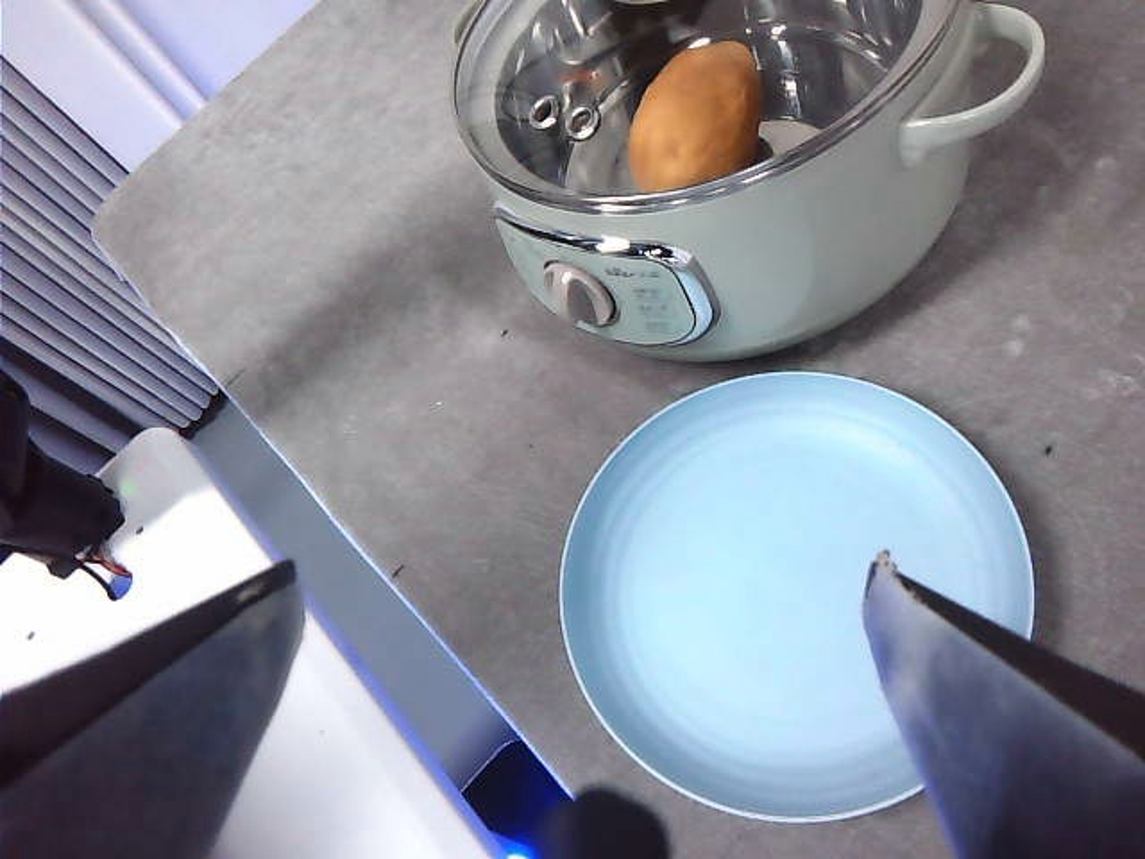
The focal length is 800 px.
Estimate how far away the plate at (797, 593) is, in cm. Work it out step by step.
Actual size ≈ 20.0 cm
Edges: (655, 777), (919, 405)
Size in the image = sqrt((919 - 655)^2 + (777 - 405)^2) = 456 px
Distance from the camera = focal length * actual size / size in the image = 800 * 20.0 / 456 = 35.1 cm
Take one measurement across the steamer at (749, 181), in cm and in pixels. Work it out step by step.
Actual size ≈ 22.2 cm
Edges: (491, 181), (963, 181)
Size in the image = 963 - 491 = 472 px
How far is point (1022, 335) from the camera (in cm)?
38.9
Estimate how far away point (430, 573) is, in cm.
43.9
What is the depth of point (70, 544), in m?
0.510
